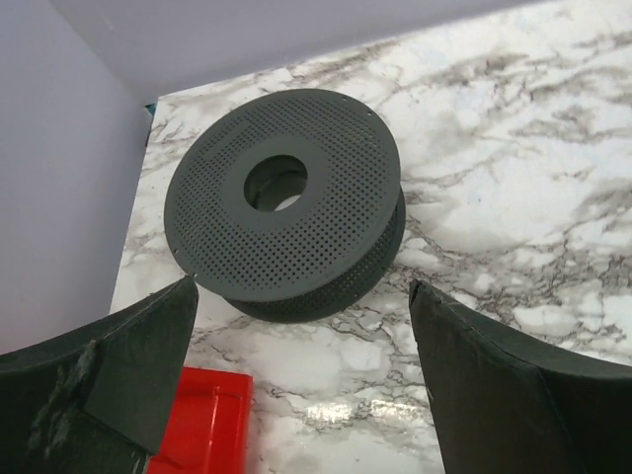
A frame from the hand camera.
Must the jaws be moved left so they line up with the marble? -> nope
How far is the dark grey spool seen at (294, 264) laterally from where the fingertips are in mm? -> 11 to the left
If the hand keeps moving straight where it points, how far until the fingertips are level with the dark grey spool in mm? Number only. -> 83
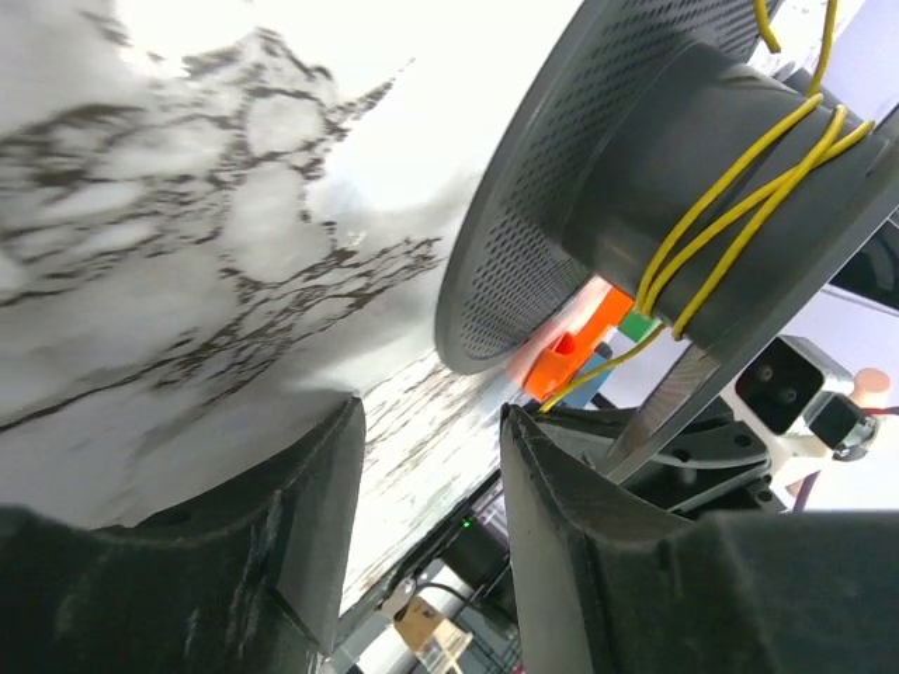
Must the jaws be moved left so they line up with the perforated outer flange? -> nope
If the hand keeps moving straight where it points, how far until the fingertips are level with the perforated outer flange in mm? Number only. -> 50
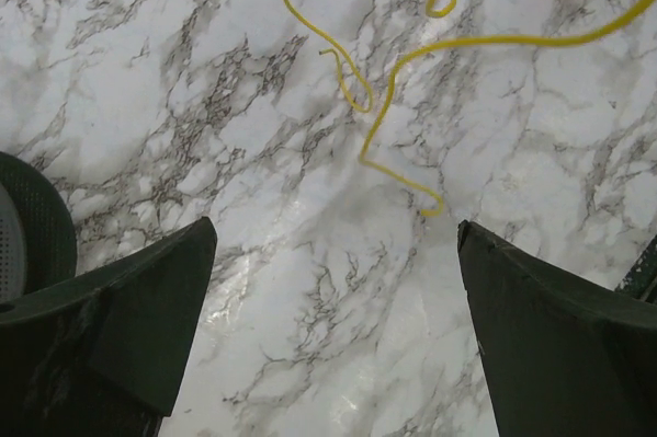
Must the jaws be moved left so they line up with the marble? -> yep
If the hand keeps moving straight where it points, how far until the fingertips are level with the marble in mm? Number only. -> 235
